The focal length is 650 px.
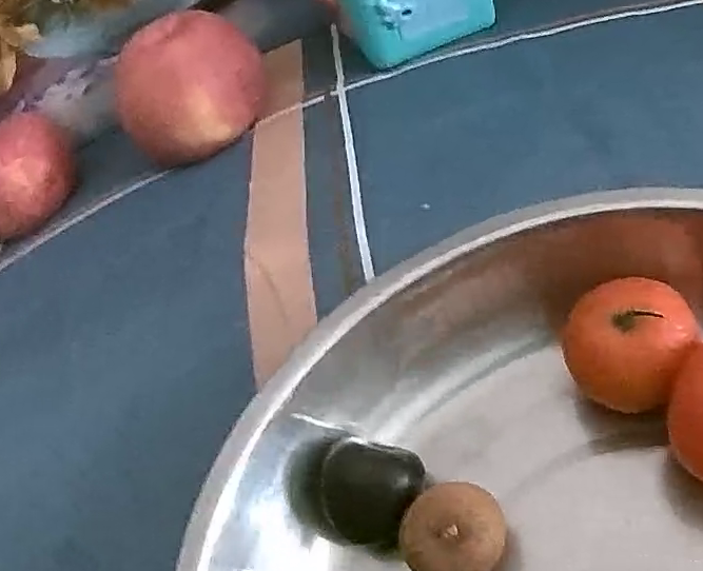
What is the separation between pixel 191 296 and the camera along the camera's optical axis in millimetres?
248

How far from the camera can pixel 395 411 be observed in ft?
0.584

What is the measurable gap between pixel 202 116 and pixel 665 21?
8.56 inches

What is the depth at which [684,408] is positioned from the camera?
13.0cm

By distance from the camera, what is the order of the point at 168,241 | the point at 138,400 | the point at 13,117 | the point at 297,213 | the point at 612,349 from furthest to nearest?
the point at 13,117 > the point at 168,241 > the point at 297,213 > the point at 138,400 > the point at 612,349

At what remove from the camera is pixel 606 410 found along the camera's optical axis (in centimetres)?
16.3

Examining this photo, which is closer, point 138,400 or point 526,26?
point 138,400

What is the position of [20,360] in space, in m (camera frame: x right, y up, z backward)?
(-0.159, -0.028, -0.279)

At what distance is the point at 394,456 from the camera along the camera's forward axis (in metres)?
0.158

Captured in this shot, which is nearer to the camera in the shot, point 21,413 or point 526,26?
point 21,413

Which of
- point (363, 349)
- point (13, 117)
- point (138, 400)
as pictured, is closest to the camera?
point (363, 349)

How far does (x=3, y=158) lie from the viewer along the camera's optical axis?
1.062ft

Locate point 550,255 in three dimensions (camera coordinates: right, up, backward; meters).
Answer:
(0.054, 0.009, -0.172)

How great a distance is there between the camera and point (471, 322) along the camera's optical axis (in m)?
0.179

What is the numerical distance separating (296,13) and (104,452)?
26.4 cm

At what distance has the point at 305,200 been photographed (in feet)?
0.833

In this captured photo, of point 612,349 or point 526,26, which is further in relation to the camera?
point 526,26

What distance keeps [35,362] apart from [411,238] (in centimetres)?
18.0

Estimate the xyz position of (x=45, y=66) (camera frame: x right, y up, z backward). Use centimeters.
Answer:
(-19.5, 14.3, -36.1)

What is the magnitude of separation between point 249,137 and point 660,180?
18.9cm

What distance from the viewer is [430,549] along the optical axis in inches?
5.49

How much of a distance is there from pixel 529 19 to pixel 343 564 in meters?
0.263

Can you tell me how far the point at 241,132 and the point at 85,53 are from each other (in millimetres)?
143
